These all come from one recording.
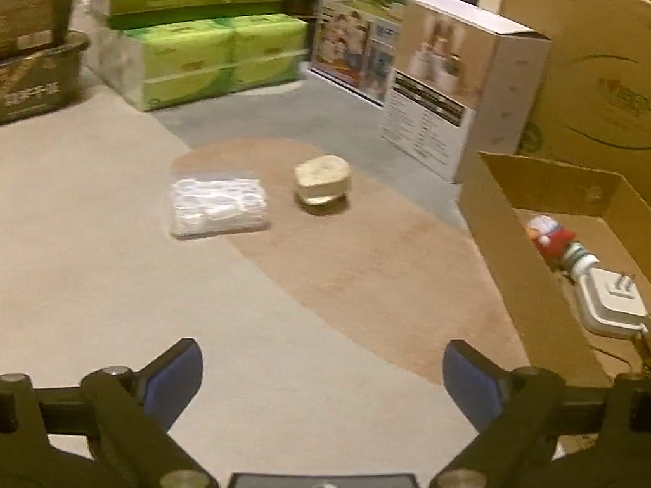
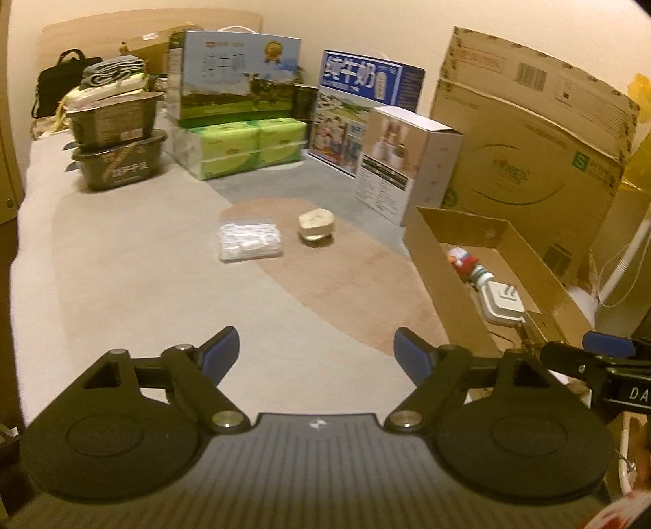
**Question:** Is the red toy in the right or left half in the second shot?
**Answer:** right

